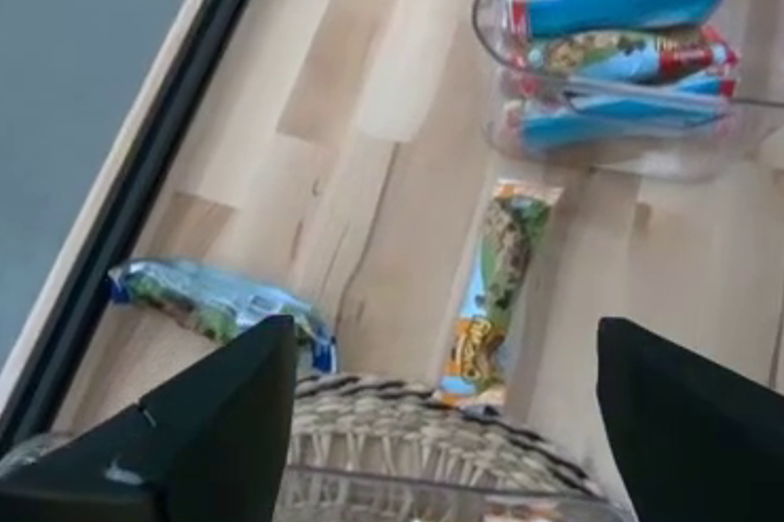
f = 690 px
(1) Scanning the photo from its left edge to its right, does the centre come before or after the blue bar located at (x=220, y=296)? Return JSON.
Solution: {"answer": "after"}
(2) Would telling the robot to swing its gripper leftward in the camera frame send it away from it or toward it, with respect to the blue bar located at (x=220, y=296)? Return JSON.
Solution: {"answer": "toward it"}
